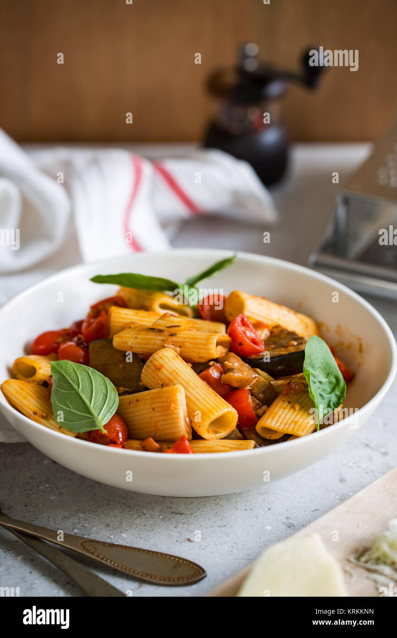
Query: What's the minimum gripper opening that fits around the roasted eggplant piece at (x=280, y=353)? Reply in plain English.
Result: My estimate is 0.8 in.
Query: How broad is the cherry tomato at (x=244, y=338)? Reply in plain English.
Result: Probably around 0.7 in.
Query: How long is the rigatoni pasta at (x=151, y=317), as best you can tell? Reply in plain English.
Result: around 2.1 in
Query: hey which is further back, the roasted eggplant piece at (x=280, y=353) or the cheese wedge
Reply in plain English.
Result: the roasted eggplant piece
Query: If you measured the rigatoni tube at (x=173, y=339) with a tape, what would you get along its longest side? Reply in plain English.
Result: Somewhere around 2.0 in.
